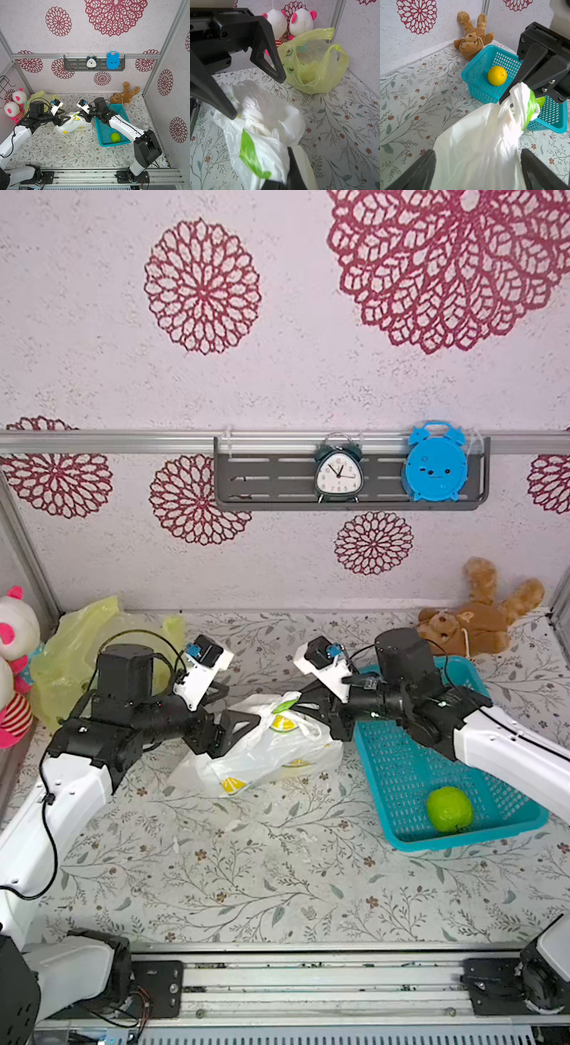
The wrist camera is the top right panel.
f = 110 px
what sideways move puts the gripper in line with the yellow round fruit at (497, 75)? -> Right by 0.068 m.
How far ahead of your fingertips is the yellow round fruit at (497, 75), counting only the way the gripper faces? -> 0.362 m.
